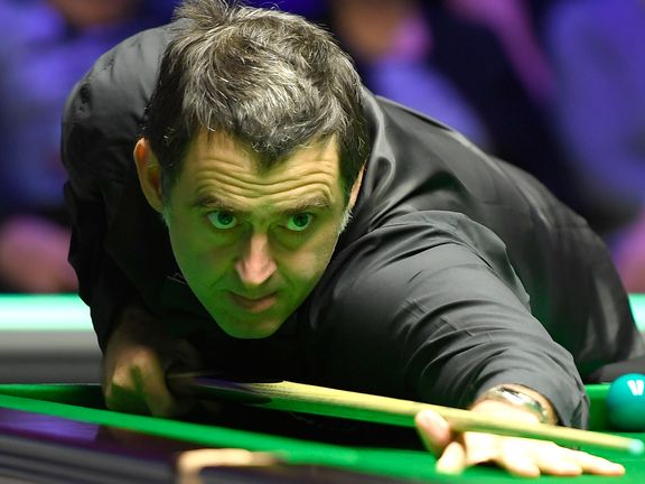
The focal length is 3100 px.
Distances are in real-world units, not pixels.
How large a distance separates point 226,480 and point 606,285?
3.62 metres

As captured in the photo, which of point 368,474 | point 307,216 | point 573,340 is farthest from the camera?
point 573,340

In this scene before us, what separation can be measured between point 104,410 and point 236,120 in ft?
2.26

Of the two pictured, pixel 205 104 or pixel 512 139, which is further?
pixel 512 139

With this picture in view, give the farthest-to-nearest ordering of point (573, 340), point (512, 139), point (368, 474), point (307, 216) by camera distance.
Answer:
point (512, 139) > point (573, 340) > point (307, 216) > point (368, 474)

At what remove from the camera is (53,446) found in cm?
375

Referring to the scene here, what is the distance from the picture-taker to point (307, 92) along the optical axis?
183 inches

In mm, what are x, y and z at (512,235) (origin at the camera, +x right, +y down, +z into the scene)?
(364, -12, 5941)

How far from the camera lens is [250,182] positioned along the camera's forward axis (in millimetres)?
4490

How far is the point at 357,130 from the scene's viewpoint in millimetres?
4824

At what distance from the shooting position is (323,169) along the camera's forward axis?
4.63 m

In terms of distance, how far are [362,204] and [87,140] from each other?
2.46 ft

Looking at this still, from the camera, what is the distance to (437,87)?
13019mm

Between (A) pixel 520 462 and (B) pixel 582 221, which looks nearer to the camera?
(A) pixel 520 462

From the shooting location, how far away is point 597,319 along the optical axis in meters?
6.71

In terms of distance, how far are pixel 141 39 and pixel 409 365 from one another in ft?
4.92

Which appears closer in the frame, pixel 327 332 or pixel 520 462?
pixel 520 462

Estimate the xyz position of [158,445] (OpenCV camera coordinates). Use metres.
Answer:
(-0.19, 0.24, 3.60)

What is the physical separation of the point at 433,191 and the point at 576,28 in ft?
26.6

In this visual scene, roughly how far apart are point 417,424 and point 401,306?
33.7 inches

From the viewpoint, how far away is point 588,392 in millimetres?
5604

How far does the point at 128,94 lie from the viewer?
223 inches

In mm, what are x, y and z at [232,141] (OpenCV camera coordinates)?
(-132, -147, 4549)
